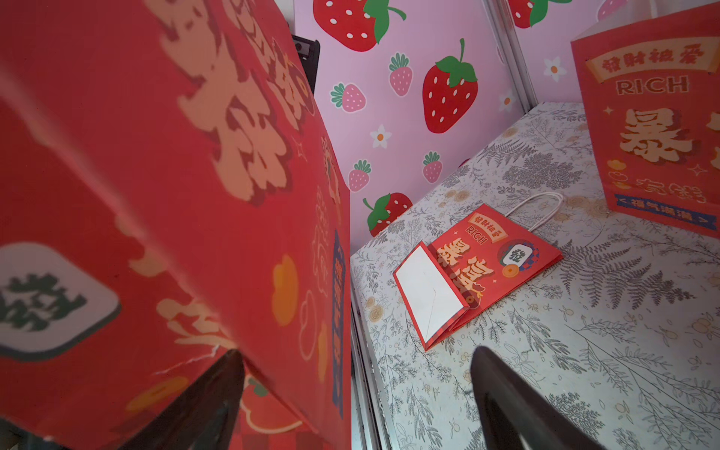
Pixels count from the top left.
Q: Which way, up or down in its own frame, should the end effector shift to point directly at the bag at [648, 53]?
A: Up.
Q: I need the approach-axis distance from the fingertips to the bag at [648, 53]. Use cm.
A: 23.1 cm.
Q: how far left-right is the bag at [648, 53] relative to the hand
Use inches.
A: Right: 11.3 in.
